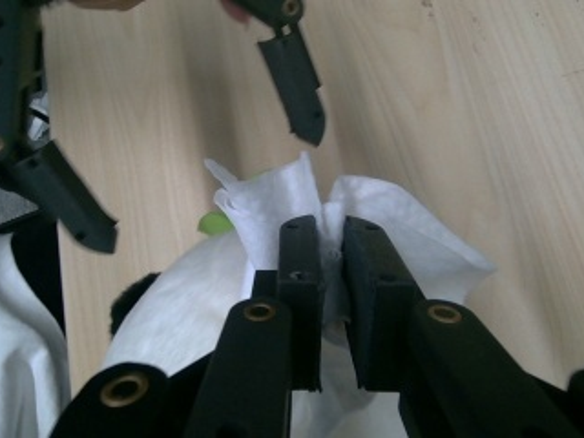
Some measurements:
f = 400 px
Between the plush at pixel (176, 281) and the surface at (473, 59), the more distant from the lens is the surface at (473, 59).
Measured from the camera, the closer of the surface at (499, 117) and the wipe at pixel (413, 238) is the wipe at pixel (413, 238).
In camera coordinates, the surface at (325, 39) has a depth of 25 cm.
